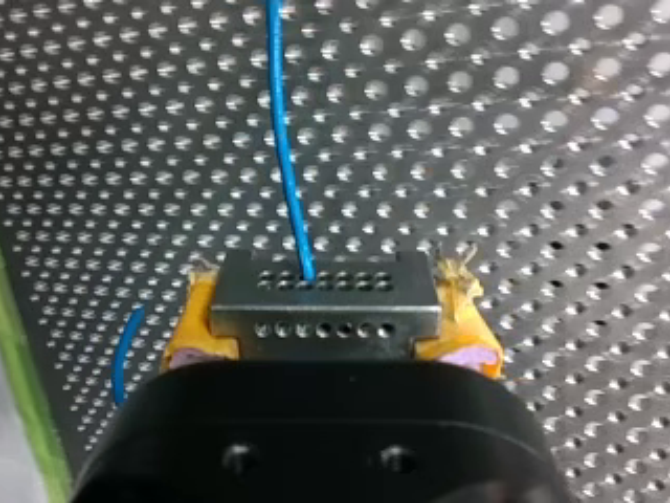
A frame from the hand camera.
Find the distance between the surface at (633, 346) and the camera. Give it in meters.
0.32 meters
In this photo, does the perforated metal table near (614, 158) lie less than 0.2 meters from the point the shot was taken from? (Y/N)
N
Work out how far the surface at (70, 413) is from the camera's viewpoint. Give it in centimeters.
53 centimeters
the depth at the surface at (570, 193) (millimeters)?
299 millimeters
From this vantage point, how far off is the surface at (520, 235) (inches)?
12 inches
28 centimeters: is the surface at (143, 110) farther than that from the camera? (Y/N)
Y
